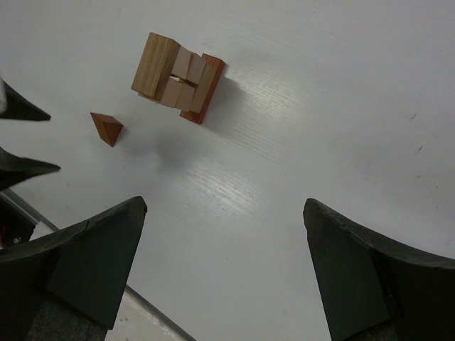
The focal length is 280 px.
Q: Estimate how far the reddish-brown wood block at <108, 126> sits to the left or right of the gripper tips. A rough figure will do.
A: 19 cm to the left
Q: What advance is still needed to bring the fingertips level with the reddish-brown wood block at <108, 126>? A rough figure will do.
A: 24 cm
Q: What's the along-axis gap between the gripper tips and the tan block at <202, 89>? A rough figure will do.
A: 22 cm
